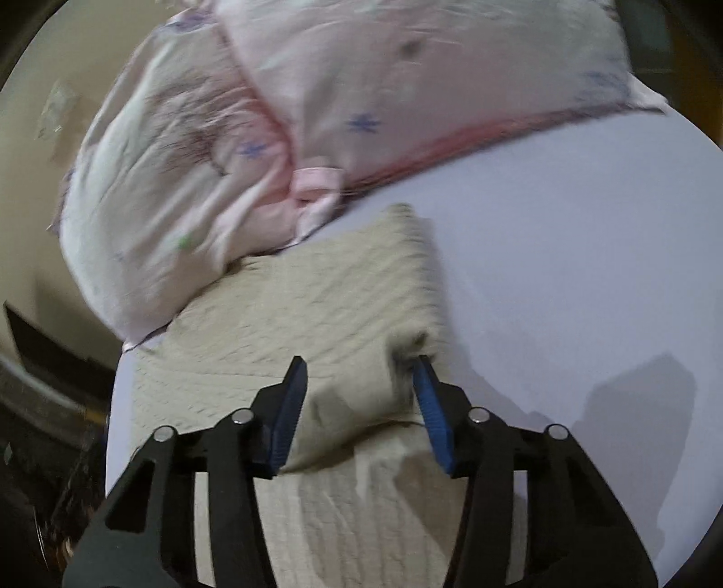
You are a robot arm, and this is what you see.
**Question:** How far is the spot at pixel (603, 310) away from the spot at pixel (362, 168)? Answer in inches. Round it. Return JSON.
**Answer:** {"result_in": 9}

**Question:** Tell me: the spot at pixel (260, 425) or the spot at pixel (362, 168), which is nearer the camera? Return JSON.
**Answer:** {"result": "spot at pixel (260, 425)"}

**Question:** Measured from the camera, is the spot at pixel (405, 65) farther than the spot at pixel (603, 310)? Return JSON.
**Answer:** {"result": true}

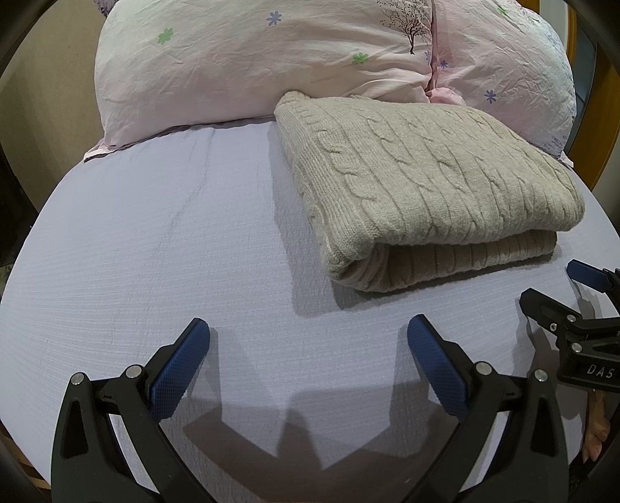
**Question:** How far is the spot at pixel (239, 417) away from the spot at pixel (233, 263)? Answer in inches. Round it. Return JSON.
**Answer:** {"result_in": 3}

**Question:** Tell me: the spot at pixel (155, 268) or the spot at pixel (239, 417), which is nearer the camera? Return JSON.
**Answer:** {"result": "spot at pixel (239, 417)"}

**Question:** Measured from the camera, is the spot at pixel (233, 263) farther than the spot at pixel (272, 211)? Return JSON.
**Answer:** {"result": false}

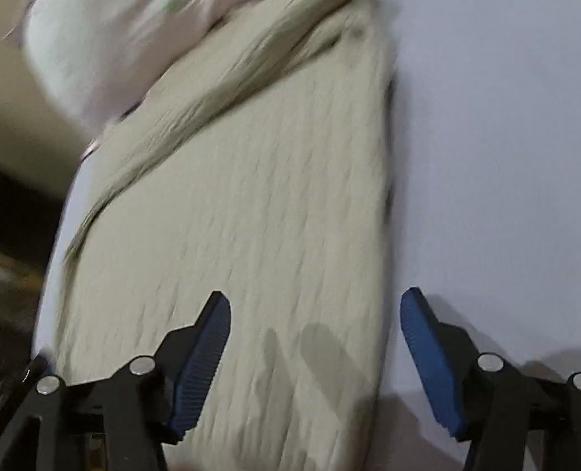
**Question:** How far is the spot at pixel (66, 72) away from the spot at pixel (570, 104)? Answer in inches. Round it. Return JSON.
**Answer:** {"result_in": 24}

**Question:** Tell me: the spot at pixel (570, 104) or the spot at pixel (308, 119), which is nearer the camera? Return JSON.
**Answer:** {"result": "spot at pixel (570, 104)"}

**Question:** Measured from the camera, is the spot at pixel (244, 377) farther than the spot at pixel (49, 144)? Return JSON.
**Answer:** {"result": false}

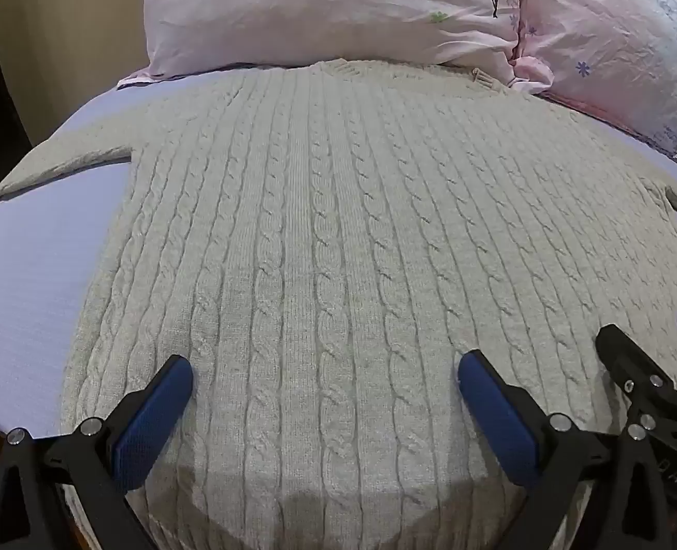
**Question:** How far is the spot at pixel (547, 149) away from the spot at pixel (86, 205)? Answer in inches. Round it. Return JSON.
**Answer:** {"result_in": 14}

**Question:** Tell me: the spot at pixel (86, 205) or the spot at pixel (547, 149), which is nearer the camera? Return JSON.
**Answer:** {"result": "spot at pixel (86, 205)"}

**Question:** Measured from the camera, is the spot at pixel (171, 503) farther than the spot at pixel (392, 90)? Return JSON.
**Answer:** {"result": false}

